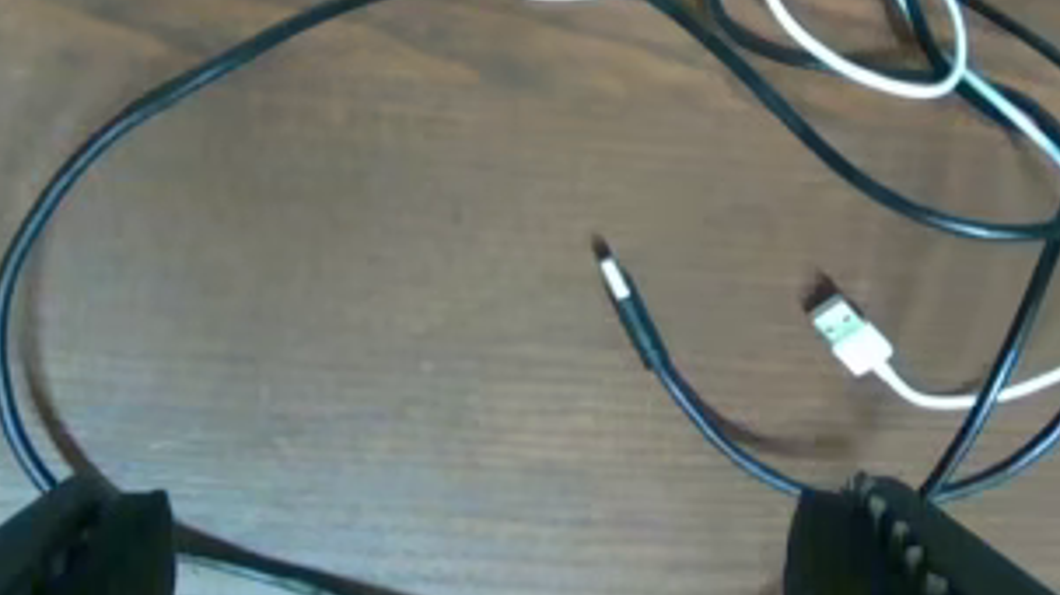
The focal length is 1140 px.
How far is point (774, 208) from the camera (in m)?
0.36
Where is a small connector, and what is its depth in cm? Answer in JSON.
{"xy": [855, 337], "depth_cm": 35.8}
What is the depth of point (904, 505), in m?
0.09
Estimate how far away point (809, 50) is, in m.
0.37
